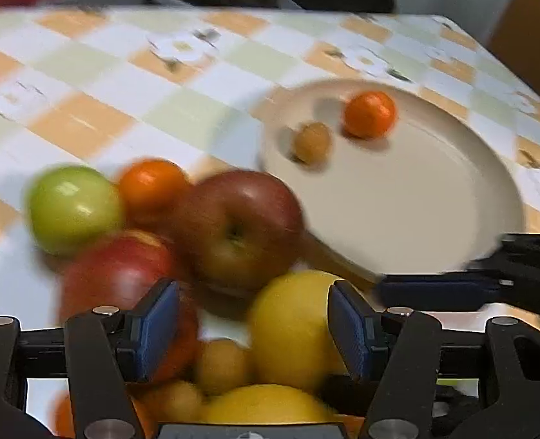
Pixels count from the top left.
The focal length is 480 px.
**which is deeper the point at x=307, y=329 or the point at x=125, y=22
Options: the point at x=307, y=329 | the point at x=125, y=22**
the point at x=125, y=22

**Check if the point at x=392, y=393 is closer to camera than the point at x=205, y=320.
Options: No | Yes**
Yes

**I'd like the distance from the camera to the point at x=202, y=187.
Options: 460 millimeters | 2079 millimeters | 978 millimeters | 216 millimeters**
216 millimeters

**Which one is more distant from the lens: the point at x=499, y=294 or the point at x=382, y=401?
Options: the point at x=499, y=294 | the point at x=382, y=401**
the point at x=499, y=294

